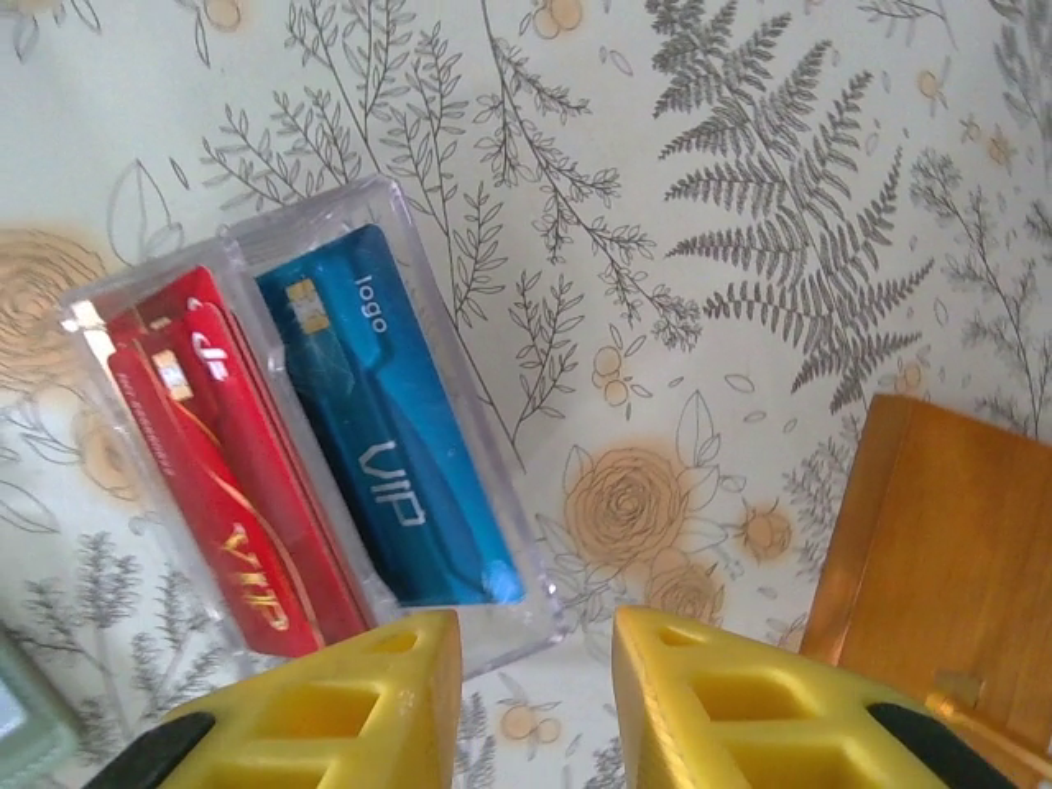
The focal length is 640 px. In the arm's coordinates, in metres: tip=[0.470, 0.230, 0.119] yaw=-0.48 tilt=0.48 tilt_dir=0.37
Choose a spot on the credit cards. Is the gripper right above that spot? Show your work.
Credit cards: at (387, 428)
Where the gripper would land: (463, 542)
Offset right in the picture ≈ -0.014 m
Offset up in the picture ≈ 0.025 m
Picture right, in the arm's axes = (cos(yaw), sin(yaw)) = (cos(-0.48), sin(-0.48)) = (0.887, -0.462)
Picture up, in the arm's axes = (-sin(yaw), cos(yaw)) = (0.462, 0.887)
Move = offset right × picture right + offset up × picture up = -0.014 × (0.887, -0.462) + 0.025 × (0.462, 0.887) = (-0.001, 0.029) m
New position = tip + move = (0.470, 0.230) + (-0.001, 0.029) = (0.469, 0.259) m
Length of the move = √((-0.001)² + 0.029²) = 0.029 m
Lined up (within 0.02 m)? 0.029 ≥ 0.02, so no
